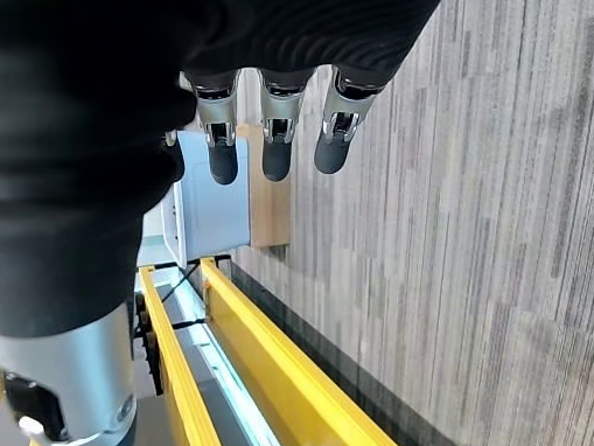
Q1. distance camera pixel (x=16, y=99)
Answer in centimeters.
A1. Around 4.2 cm.

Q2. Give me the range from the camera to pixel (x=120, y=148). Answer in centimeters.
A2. 5.2 cm.

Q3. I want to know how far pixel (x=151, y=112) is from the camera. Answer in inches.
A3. About 2.1 in.

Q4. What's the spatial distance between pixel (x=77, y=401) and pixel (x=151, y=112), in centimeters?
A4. They're about 5.3 cm apart.

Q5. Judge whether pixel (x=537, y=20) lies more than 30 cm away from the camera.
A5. yes

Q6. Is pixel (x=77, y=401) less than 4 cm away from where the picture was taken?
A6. no

